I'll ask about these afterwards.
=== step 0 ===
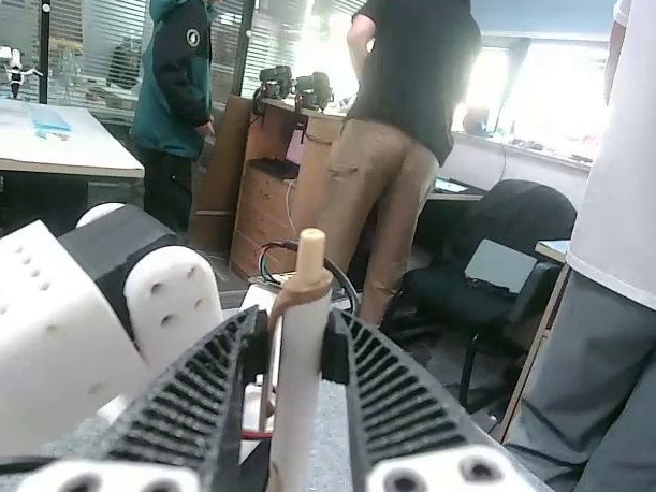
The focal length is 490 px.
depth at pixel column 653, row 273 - 623 millimeters.
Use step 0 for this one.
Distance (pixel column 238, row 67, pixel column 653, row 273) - 2164 millimeters.
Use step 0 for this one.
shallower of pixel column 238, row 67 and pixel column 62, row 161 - Pixel column 62, row 161.
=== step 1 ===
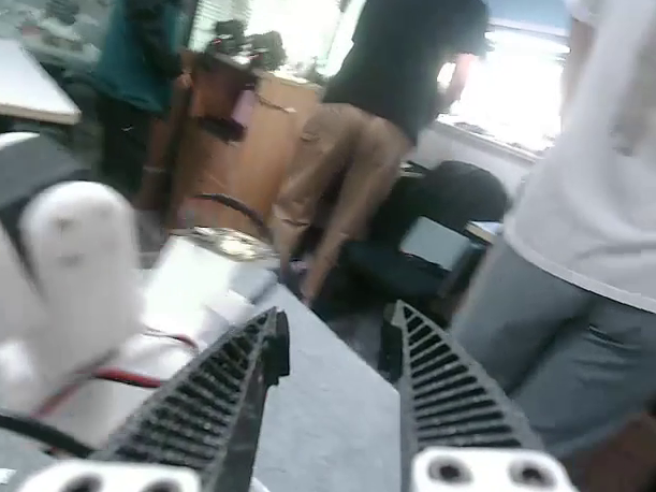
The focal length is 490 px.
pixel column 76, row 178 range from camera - 113 millimeters.
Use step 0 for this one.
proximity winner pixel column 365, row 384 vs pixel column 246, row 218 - Pixel column 365, row 384.
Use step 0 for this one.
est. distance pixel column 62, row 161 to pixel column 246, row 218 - 951 millimeters.
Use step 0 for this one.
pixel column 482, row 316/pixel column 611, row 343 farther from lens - Pixel column 482, row 316.
